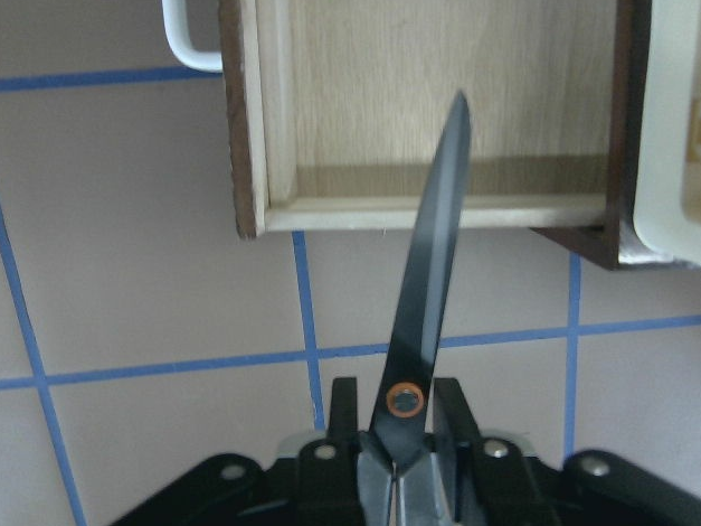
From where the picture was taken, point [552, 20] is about 11.1in away.
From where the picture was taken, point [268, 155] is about 10.5in away.
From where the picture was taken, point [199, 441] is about 19.1in away.
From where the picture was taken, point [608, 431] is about 19.8in away.
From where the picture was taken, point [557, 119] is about 11.6in away.
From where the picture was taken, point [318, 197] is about 11.6in away.
